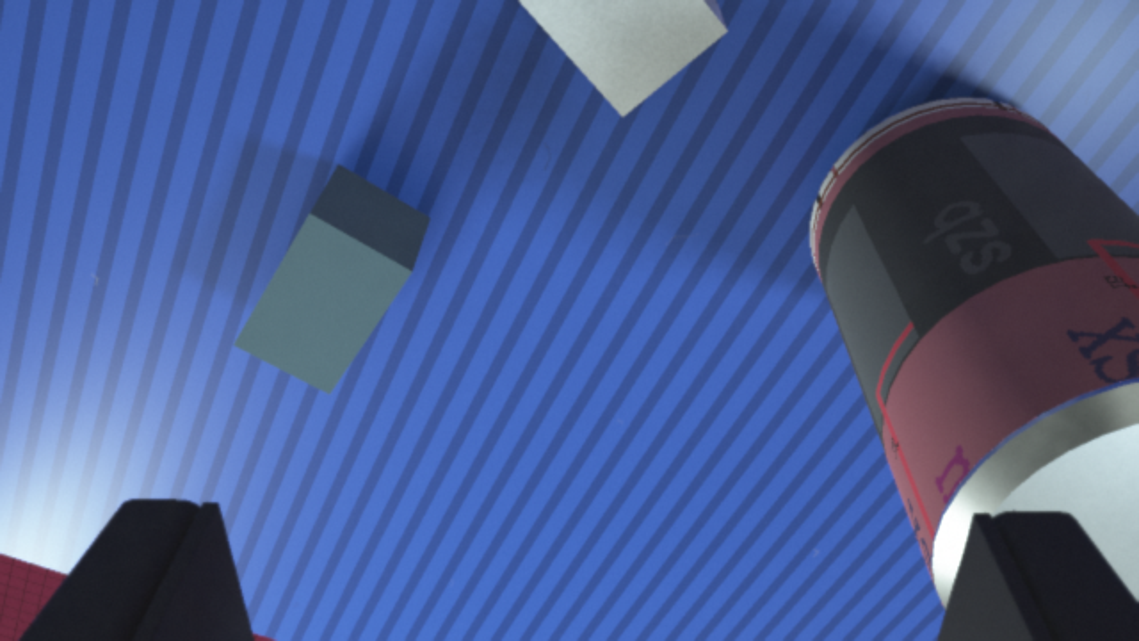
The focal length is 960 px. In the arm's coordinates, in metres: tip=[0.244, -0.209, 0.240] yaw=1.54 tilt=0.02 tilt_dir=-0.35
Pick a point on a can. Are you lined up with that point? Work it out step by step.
Can: pixel (988, 323)
Where the gripper would land: (600, 84)
Offset right in the picture ≈ 0.066 m
Offset up in the picture ≈ -0.018 m
Picture right, in the arm's axes = (cos(yaw), sin(yaw)) = (cos(1.54), sin(1.54)) = (0.031, 1.000)
Picture up, in the arm's axes = (-sin(yaw), cos(yaw)) = (-1.000, 0.031)
Move = offset right · picture right + offset up · picture up = 0.066 · (0.031, 1.000) + (-0.018) · (-1.000, 0.031) = (0.020, 0.065) m
New position = tip + move = (0.244, -0.209) + (0.020, 0.065) = (0.264, -0.144) m
Length of the move = √(0.020² + 0.065²) = 0.068 m
Lined up (within 0.02 m)? 0.068 ≥ 0.02, so no
